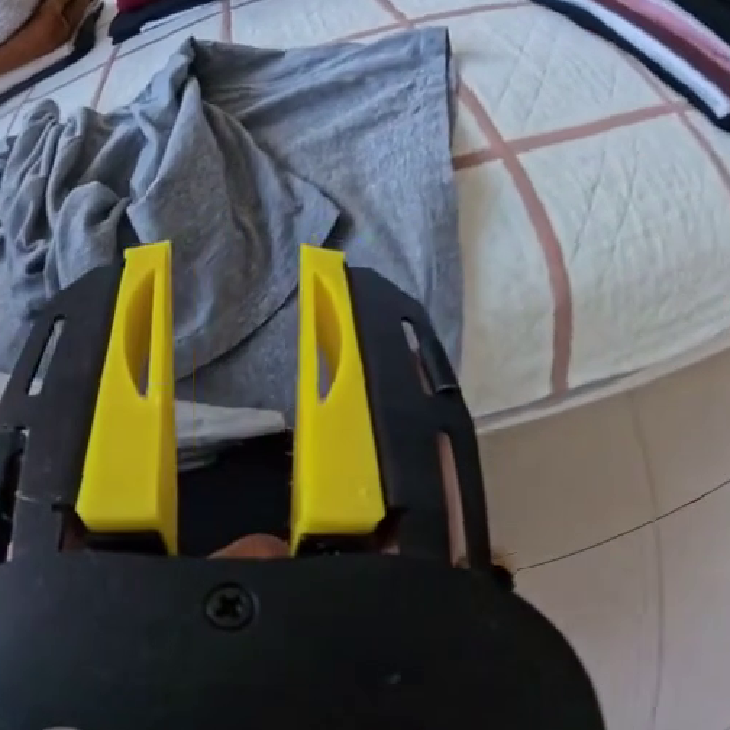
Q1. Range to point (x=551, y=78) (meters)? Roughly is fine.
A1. That's 0.26 meters.

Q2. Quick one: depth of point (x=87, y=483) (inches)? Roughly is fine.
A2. Around 2 inches.

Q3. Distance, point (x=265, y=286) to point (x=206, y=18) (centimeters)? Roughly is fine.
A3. Roughly 41 centimeters.

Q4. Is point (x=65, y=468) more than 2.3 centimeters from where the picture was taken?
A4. yes

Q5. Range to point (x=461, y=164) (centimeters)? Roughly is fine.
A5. Roughly 24 centimeters.

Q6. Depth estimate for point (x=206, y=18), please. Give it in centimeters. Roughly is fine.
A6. The camera is 35 centimeters from point (x=206, y=18).

